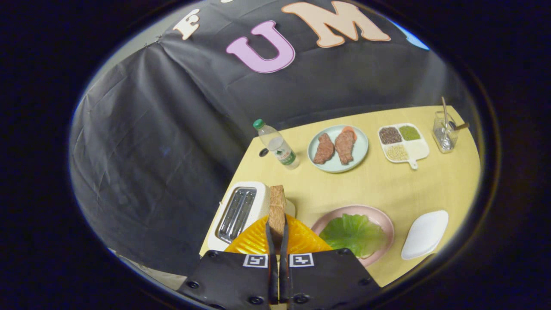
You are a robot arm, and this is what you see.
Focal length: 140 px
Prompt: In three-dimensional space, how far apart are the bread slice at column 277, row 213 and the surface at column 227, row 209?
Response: Approximately 22.6 centimeters.

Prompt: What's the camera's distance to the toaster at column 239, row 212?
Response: Approximately 27.3 centimeters.

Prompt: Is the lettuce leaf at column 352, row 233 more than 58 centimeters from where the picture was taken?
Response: No.

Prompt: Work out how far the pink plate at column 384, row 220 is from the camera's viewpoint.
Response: Approximately 21.0 centimeters.

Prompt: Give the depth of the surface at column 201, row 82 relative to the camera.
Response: Approximately 57.9 centimeters.

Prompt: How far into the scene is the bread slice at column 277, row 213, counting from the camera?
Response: Approximately 12.2 centimeters.

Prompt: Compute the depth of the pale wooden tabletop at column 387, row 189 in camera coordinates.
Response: Approximately 26.3 centimeters.

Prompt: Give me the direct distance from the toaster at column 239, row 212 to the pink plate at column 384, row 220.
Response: Approximately 31.7 centimeters.

